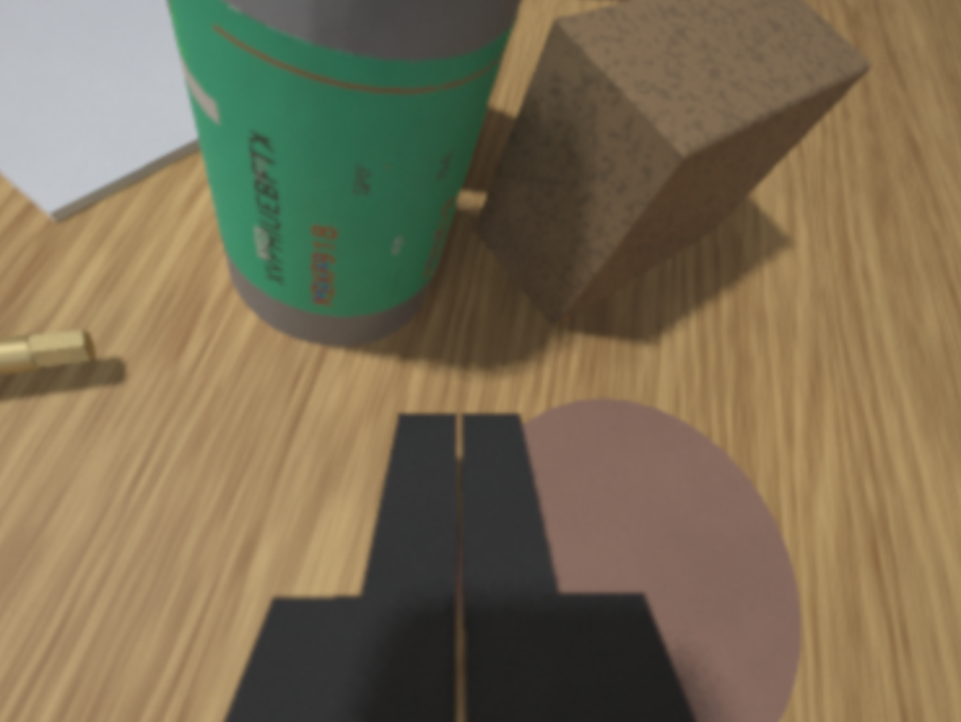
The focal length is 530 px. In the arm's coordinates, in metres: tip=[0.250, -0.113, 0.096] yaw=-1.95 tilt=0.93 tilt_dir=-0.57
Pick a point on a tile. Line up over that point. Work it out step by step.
Tile: pixel (42, 71)
Going straight down, the gripper lands at: (443, 470)
Gap right in the image ~ -0.117 m
Gap up in the image ~ 0.106 m
Image right, in the arm's axes = (cos(yaw), sin(yaw)) = (cos(-1.95), sin(-1.95)) = (-0.370, -0.929)
Image up, in the arm's axes = (-sin(yaw), cos(yaw)) = (0.929, -0.370)
Move = gap right * image right + gap up * image up = -0.117 * (-0.370, -0.929) + 0.106 * (0.929, -0.370) = (0.142, 0.069) m
Goal = tip + move = (0.250, -0.113) + (0.142, 0.069) = (0.392, -0.044) m
Length of the move = sqrt(0.142**2 + 0.069**2) = 0.158 m
Already lined up (within 0.02 m)? 0.158 >= 0.02, so no
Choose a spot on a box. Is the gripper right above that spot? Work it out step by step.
Box: pixel (653, 128)
Going straight down, the gripper lands at: (443, 470)
Gap right in the image ~ 0.028 m
Gap up in the image ~ 0.055 m
Image right, in the arm's axes = (cos(yaw), sin(yaw)) = (cos(-1.95), sin(-1.95)) = (-0.370, -0.929)
Image up, in the arm's axes = (-sin(yaw), cos(yaw)) = (0.929, -0.370)
Move = gap right * image right + gap up * image up = 0.028 * (-0.370, -0.929) + 0.055 * (0.929, -0.370) = (0.041, -0.046) m
Goal = tip + move = (0.250, -0.113) + (0.041, -0.046) = (0.291, -0.159) m
Length of the move = sqrt(0.041**2 + (-0.046)**2) = 0.062 m
Lined up (within 0.02 m)? 0.062 >= 0.02, so no
